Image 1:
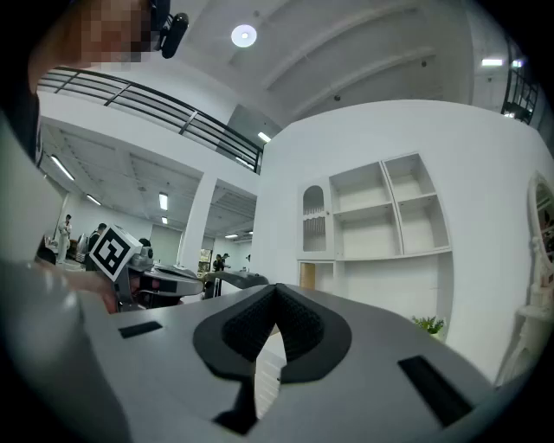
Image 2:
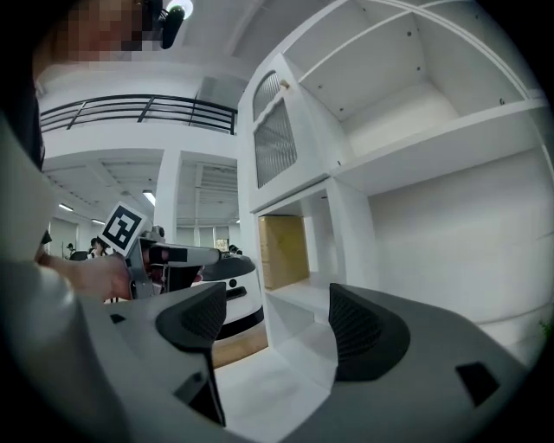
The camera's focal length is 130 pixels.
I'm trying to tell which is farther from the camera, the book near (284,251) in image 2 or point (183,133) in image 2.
point (183,133) in image 2
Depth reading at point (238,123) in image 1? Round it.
12 feet
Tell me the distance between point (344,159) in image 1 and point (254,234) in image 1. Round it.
5 feet
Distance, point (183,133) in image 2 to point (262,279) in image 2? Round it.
7 feet
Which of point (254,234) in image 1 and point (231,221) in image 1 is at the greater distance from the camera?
point (231,221) in image 1
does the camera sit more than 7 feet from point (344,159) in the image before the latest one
no
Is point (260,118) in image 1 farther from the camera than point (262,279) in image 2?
yes
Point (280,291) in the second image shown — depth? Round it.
1 foot
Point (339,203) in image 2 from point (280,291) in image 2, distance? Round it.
1 foot
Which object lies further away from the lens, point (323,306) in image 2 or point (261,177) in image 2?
point (261,177) in image 2
